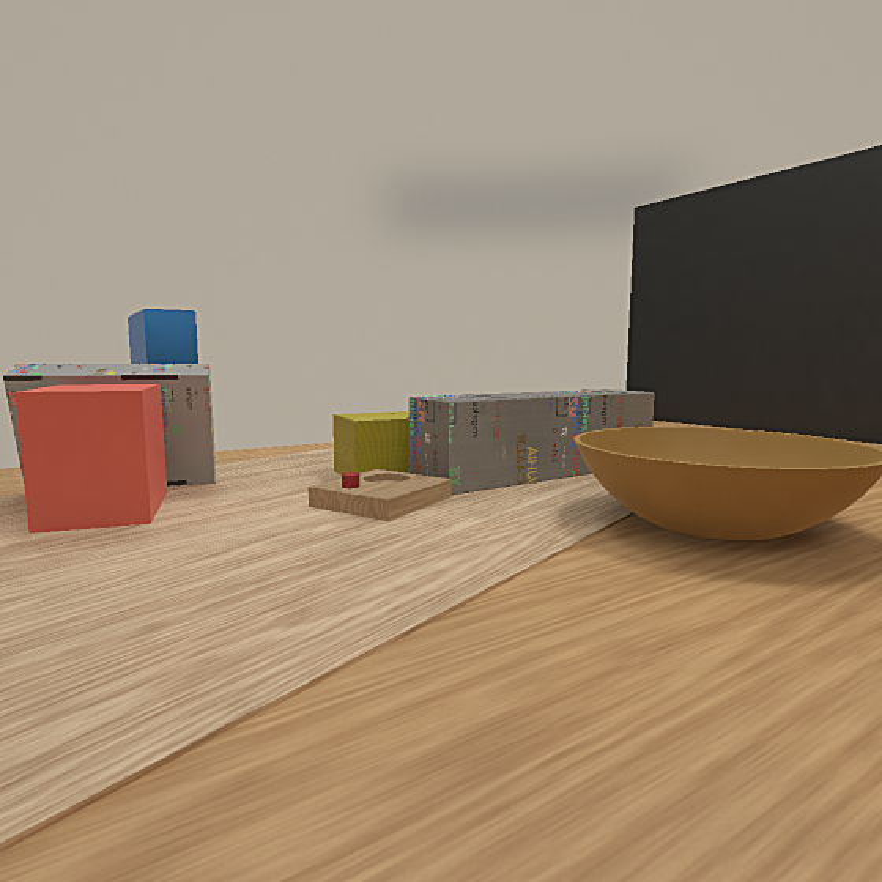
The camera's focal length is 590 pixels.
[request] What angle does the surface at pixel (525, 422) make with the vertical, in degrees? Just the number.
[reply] 0
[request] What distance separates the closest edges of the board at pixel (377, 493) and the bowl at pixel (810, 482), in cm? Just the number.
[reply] 8
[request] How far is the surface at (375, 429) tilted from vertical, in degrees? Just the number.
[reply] 0
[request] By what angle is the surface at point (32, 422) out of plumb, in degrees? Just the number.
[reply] 0
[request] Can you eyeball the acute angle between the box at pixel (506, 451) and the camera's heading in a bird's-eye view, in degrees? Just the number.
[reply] 56
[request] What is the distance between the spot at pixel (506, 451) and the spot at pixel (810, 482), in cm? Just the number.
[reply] 19
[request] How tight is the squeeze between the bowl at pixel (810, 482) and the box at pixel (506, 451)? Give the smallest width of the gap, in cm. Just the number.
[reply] 5
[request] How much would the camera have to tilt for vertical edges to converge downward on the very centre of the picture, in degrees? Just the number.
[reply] 82
